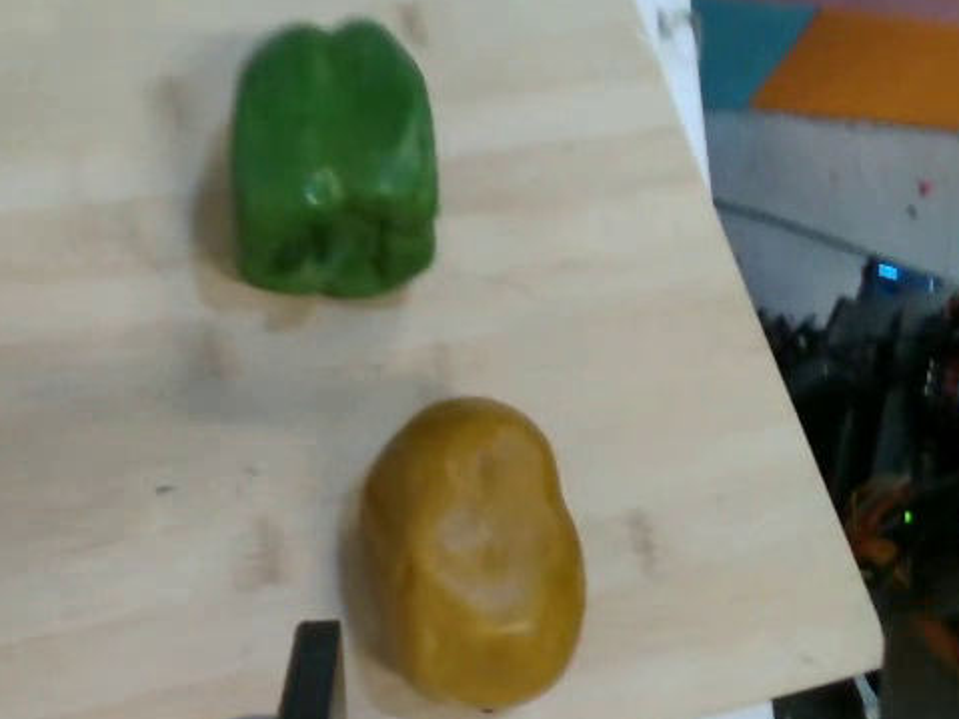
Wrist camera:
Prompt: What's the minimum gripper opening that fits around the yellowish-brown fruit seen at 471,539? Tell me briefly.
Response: That'd be about 0.061m.

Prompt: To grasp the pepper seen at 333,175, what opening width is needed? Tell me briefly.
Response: About 0.062m.

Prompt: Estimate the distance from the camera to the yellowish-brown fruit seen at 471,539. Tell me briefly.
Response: Approximately 0.343m.

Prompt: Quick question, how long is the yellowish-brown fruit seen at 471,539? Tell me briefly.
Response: It measures roughly 0.091m.

